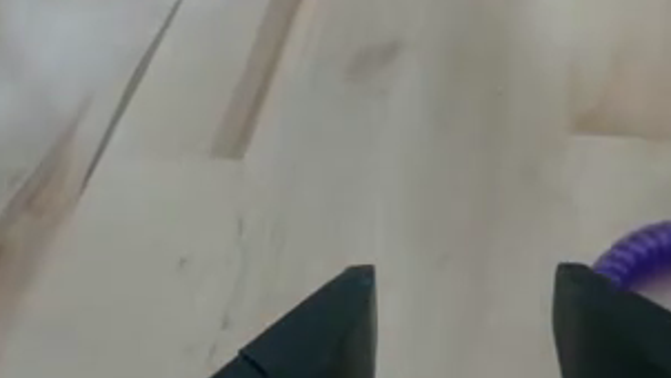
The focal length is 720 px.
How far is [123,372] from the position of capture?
0.554 feet

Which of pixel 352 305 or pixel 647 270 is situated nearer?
pixel 352 305

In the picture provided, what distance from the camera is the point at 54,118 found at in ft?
0.75

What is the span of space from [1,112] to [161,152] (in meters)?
0.06

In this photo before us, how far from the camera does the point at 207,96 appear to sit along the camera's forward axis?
222 millimetres

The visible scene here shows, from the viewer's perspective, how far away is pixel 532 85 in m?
0.20

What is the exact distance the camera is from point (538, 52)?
0.681ft

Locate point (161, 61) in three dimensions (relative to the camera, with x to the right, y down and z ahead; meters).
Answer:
(-0.056, -0.041, 0.237)

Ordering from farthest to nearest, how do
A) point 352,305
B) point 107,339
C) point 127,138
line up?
1. point 127,138
2. point 107,339
3. point 352,305

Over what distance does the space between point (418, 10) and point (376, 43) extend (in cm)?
2.0

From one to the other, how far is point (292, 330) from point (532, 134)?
0.12 m

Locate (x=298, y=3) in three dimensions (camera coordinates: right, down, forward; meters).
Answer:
(-0.012, -0.063, 0.243)

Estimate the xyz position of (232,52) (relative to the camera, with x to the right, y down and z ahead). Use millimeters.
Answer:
(-32, -44, 233)

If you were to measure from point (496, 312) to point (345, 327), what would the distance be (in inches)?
3.38

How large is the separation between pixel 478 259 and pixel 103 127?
0.397 feet

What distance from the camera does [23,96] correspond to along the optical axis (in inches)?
9.37

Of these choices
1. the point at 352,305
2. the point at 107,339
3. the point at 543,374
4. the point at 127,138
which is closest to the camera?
the point at 352,305

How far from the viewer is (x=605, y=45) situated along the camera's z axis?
20.4 cm

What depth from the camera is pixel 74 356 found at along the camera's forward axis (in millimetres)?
174

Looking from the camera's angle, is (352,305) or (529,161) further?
(529,161)

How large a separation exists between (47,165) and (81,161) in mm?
10

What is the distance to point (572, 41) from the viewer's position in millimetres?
208

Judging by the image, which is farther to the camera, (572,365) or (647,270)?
(647,270)
